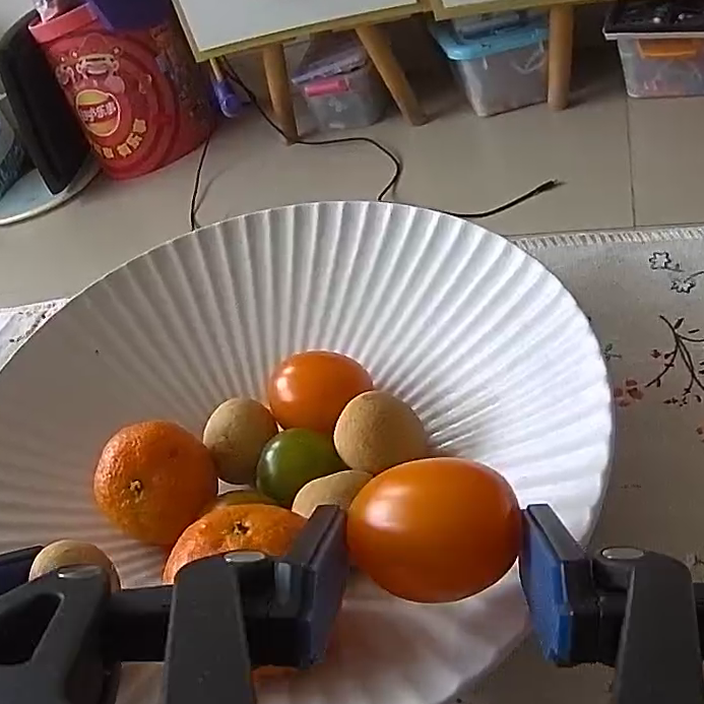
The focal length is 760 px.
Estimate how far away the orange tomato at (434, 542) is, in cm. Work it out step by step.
Physical size ≈ 2.6 cm
Edges: (434, 458), (434, 601)
Apparent size = 601 - 458 = 143 px
Depth = focal length × physical size / apparent size = 760 × 2.6 / 143 = 13.8 cm
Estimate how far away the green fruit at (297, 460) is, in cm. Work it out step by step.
Physical size ≈ 2.5 cm
Edges: (257, 487), (330, 439)
Apparent size = √((330 - 257)² + (487 - 439)²) = 87 px
Depth = focal length × physical size / apparent size = 760 × 2.5 / 87 = 21.8 cm
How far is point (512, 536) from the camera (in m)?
0.13
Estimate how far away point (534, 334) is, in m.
0.22
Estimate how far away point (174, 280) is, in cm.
27.5
